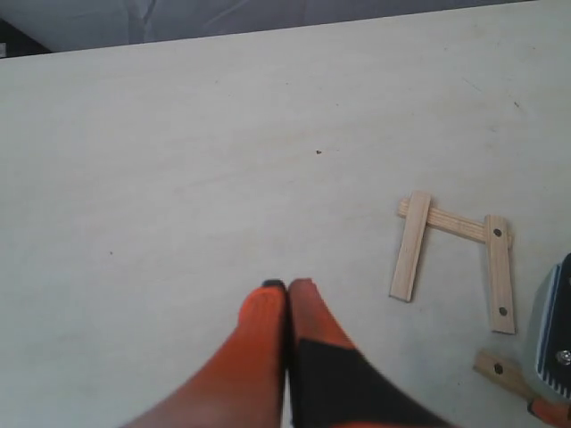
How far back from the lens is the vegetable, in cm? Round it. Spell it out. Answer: Not in this picture
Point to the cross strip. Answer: column 451, row 222
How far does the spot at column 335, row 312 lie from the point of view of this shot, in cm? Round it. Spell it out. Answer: Thirty-seven centimetres
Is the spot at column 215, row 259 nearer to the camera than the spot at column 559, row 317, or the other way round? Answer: The spot at column 559, row 317
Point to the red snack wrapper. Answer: Red snack wrapper not found
